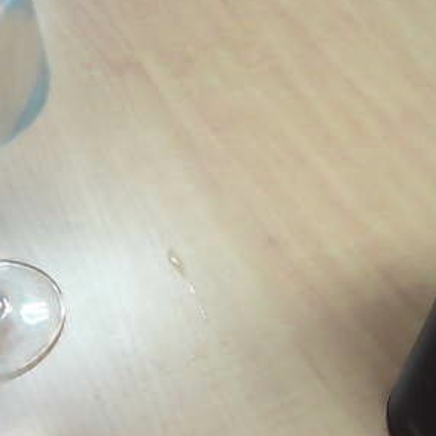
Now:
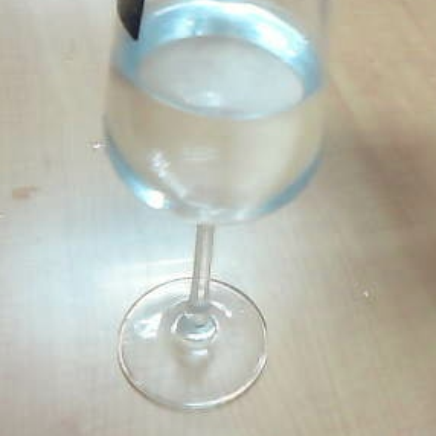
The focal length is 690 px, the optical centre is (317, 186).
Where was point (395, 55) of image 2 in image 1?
[208, 39]
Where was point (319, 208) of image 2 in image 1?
[124, 182]
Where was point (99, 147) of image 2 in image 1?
out of view
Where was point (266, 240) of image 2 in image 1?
[66, 217]
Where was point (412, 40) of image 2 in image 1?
[225, 25]
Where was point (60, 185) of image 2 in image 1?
out of view
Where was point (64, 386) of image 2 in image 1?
out of view
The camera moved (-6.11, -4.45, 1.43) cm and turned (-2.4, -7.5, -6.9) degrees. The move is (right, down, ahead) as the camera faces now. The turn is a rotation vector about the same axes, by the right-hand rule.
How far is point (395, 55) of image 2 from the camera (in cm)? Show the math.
In image 1: (208, 39)
Lens distortion: small
Without the rotation = (208, 39) rotated by (2.4, 7.5, 6.9) degrees = (318, 4)
Parallax in x = 318 - 395 = -77 px
Pixels from centre = 318 - 317 = 1 px
Depth = (focal length × move right - pixels from centre × move ahead) / parallax = (690 × (-6.11) - 1 × 1.43) / (-77) = (-4215.9 - 1.43) / (-77) = -4217.33 / (-77) = 54.8 cm
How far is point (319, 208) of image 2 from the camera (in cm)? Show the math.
In image 1: (124, 182)
Lens distortion: small
Without the rotation = (124, 182) rotated by (2.4, 7.5, 6.9) degrees = (222, 136)
Parallax in x = 222 - 319 = -97 px
Pixels from centre = 222 - 317 = -95 px
Depth = (focal length × move right - pixels from centre × move ahead) / parallax = (690 × (-6.11) - (-95) × 1.43) / (-97) = (-4215.9 - (-135.85)) / (-97) = -4080.05 / (-97) = 42.1 cm
